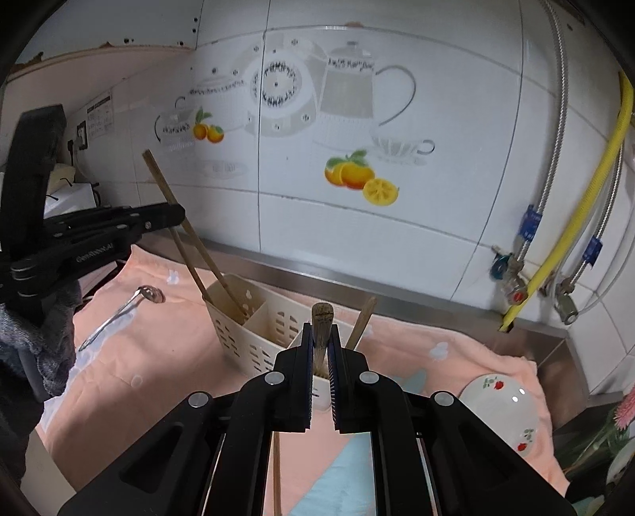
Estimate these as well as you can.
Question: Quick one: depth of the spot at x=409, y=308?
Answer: Approx. 35.7 cm

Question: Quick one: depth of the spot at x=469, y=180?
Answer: Approx. 24.7 cm

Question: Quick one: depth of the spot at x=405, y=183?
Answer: Approx. 28.0 cm

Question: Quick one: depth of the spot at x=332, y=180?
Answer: Approx. 30.7 cm

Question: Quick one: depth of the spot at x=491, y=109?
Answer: Approx. 18.4 cm

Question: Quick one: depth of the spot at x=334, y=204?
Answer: Approx. 32.7 cm

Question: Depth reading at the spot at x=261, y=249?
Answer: Approx. 41.2 cm

